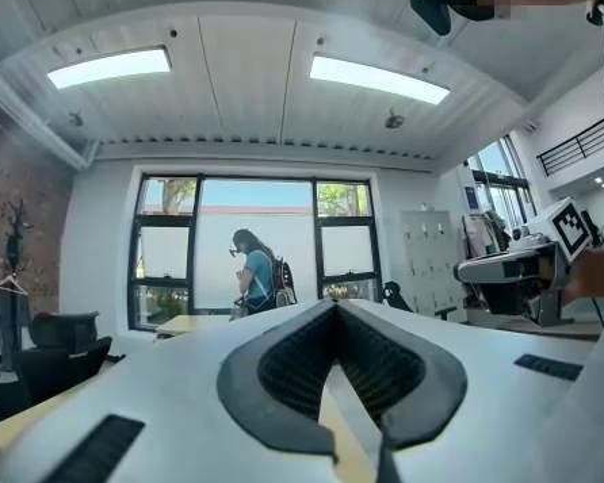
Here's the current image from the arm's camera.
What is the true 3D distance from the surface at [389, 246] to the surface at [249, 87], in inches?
103.4in
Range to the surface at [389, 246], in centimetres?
275.7cm
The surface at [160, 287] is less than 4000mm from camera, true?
yes
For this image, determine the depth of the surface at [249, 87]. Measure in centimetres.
160.8cm
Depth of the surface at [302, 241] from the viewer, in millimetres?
2988mm
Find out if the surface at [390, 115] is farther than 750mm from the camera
yes
